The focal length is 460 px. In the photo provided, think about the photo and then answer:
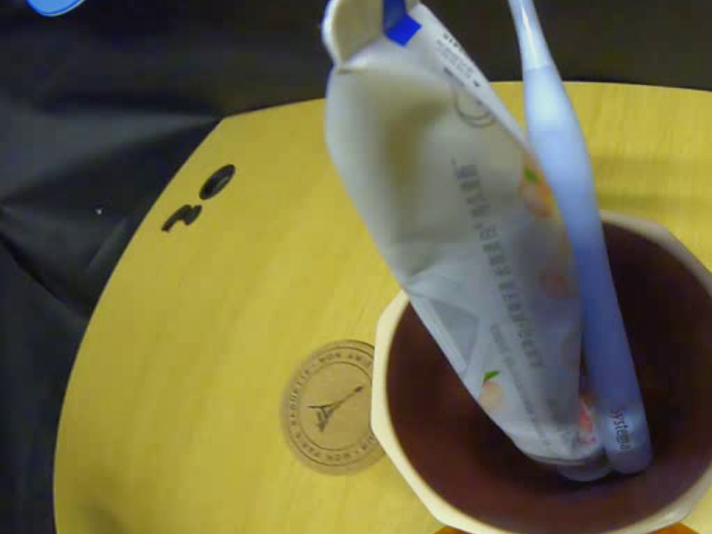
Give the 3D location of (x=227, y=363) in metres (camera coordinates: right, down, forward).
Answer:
(-0.116, 0.086, 0.370)

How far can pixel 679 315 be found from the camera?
0.247 feet

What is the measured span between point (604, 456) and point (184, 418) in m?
0.377

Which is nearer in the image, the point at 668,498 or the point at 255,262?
the point at 668,498

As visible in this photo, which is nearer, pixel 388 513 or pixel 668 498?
pixel 668 498

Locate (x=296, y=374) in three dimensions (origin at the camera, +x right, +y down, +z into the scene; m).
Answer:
(-0.048, 0.084, 0.319)

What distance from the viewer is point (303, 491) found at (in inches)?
10.48

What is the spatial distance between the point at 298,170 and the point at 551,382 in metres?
0.439

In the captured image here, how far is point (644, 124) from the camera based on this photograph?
0.916ft

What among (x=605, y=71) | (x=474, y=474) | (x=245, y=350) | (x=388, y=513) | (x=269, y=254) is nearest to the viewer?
(x=474, y=474)

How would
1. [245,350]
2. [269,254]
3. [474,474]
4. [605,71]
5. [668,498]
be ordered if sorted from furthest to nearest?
[269,254] → [245,350] → [605,71] → [474,474] → [668,498]

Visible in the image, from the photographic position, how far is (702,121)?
25.1 centimetres

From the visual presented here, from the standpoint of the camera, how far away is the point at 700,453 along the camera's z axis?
0.057 metres

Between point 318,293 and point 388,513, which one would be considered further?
point 318,293

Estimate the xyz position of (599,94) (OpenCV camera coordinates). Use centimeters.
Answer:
(19.2, -17.7, 32.1)

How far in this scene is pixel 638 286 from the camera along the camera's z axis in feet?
0.279

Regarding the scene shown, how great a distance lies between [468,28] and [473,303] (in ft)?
1.046

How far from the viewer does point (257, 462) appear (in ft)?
0.984

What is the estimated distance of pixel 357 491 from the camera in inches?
9.65

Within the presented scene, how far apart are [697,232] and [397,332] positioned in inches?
9.01

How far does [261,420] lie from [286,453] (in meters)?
0.038

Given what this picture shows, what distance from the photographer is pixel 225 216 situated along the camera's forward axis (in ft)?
1.674

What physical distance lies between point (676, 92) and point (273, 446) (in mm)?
446
